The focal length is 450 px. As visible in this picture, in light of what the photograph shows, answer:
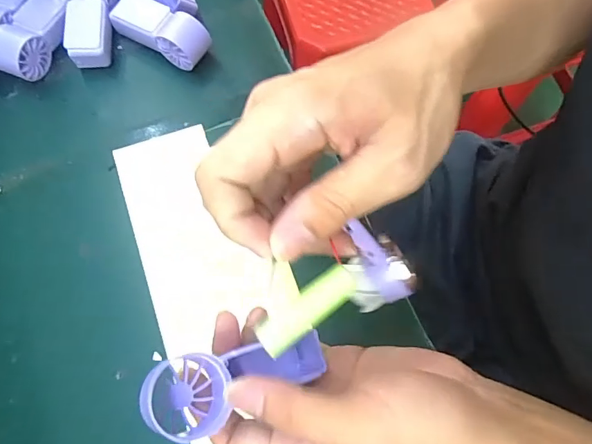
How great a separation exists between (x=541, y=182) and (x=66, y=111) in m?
0.430

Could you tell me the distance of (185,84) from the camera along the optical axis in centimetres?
41.0

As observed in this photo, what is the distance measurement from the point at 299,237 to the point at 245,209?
0.025 m

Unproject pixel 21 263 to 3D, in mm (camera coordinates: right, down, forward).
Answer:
(-213, 32, 349)

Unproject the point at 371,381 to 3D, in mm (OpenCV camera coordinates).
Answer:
(40, 84, 236)

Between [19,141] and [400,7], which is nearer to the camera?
[19,141]

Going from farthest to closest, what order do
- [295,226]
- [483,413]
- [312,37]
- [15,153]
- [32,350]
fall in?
1. [312,37]
2. [15,153]
3. [32,350]
4. [483,413]
5. [295,226]

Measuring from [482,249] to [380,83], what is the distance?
343mm

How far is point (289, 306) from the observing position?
194 millimetres

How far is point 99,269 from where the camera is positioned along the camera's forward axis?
0.352 meters

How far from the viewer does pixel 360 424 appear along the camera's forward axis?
7.28 inches

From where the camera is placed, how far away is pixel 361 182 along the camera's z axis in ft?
0.582

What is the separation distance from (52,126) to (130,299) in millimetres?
173

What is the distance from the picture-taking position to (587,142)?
12.56 inches

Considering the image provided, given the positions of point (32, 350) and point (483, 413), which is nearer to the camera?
point (483, 413)

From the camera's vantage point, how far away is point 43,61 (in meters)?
0.401

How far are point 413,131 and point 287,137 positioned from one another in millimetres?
51

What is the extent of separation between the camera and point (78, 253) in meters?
0.353

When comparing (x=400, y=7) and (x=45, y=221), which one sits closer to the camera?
(x=45, y=221)

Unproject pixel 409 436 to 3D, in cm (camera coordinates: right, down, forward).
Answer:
(4.7, 8.9, 18.6)

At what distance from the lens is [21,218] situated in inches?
14.15

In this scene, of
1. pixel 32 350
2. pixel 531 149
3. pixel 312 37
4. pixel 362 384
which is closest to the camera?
pixel 362 384

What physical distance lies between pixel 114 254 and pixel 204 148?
0.114 meters
